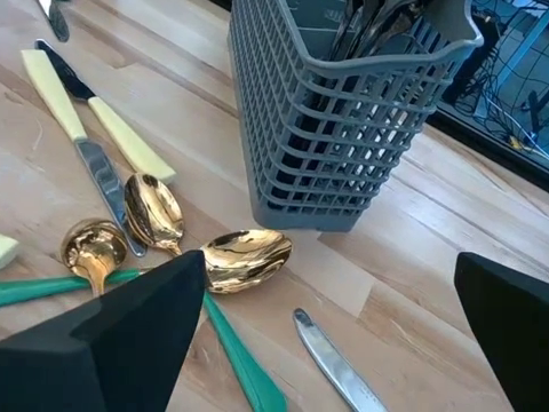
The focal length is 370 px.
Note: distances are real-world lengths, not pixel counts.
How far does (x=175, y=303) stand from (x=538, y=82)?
308.5cm

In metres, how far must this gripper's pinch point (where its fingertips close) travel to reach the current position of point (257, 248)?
0.129

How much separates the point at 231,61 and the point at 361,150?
0.247m

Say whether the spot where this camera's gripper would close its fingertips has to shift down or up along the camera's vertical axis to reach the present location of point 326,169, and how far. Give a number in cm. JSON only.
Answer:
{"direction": "up", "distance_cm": 4.1}

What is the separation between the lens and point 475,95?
235.9 cm

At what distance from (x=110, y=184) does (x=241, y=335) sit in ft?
0.447

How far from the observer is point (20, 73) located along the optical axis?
32.0 centimetres

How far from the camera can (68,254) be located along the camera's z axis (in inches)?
8.73

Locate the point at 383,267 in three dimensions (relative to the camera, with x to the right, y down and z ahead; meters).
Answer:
(0.084, 0.047, 0.281)

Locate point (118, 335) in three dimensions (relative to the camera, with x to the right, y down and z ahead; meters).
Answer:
(-0.026, 0.022, 0.065)

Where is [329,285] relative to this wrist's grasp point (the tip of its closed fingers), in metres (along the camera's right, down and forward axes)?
(0.021, 0.037, 0.149)

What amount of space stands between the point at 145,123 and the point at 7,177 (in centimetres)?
10.8

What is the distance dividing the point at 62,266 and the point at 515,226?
394 mm

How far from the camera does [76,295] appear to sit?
21.1 cm

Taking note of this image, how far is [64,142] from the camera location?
0.283 meters

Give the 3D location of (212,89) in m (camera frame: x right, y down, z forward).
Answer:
(-0.062, -0.117, 0.380)

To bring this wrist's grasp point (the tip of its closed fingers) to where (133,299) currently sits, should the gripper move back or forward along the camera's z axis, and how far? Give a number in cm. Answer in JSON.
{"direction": "back", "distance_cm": 3.4}

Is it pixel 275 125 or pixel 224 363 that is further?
pixel 275 125

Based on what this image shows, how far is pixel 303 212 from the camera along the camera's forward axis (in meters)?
0.271

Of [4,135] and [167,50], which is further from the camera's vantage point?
[167,50]

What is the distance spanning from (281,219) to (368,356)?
10.9cm

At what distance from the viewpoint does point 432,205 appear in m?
0.350

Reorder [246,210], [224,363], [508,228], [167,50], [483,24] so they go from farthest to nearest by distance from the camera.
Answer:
[483,24] → [167,50] → [508,228] → [246,210] → [224,363]

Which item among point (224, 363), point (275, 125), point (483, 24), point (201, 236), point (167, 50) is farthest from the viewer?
point (483, 24)

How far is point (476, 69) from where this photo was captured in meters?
2.135

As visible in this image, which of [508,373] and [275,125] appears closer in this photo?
[508,373]

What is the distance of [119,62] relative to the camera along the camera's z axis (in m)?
0.369
